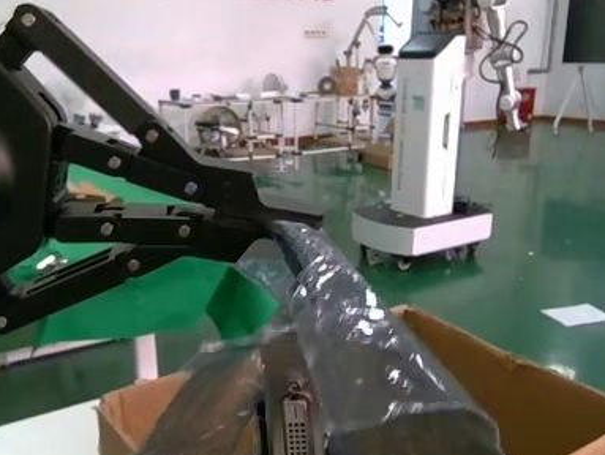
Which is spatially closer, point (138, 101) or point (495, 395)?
point (138, 101)

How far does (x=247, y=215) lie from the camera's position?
0.732 ft

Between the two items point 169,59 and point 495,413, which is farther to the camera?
point 169,59

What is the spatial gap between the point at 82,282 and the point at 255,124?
6.27m

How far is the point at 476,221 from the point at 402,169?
0.50m

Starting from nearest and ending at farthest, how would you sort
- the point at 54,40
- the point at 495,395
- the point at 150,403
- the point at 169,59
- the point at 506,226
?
the point at 54,40 < the point at 150,403 < the point at 495,395 < the point at 506,226 < the point at 169,59

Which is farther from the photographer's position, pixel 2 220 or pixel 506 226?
pixel 506 226

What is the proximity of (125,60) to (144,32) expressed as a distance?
34.0 centimetres

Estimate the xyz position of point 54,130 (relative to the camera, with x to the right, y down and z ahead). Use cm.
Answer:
(-8.3, -3.3, 20.6)

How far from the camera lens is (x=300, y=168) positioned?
6136mm

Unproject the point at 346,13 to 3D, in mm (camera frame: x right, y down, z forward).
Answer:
(481, -2356, 6959)

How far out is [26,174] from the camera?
0.20m

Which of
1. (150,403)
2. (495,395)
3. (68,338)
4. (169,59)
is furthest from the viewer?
(169,59)

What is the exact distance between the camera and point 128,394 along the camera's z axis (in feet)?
1.51

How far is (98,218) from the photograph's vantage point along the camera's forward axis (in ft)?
0.70

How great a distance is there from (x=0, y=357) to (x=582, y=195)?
13.649 ft

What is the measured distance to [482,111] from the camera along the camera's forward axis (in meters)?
7.01

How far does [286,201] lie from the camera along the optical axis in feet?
0.76

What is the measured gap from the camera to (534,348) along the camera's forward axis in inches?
95.88

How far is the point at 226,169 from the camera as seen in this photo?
21.8cm

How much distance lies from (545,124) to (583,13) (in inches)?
55.59

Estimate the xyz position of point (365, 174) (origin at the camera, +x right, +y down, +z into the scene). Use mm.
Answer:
(570, -477, 5716)

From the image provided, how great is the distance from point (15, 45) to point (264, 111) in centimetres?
630.3
